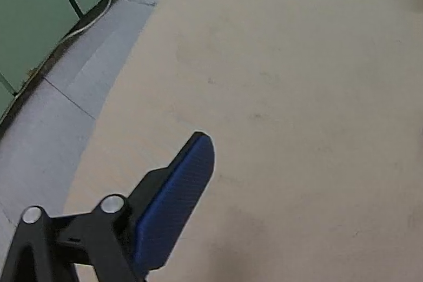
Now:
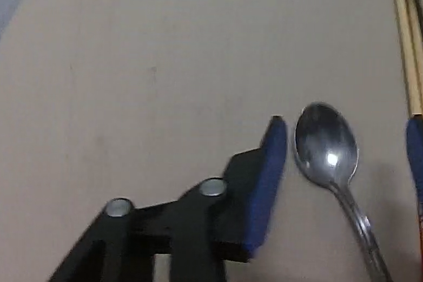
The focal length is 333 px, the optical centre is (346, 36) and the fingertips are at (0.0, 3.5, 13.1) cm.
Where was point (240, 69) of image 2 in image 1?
[334, 102]
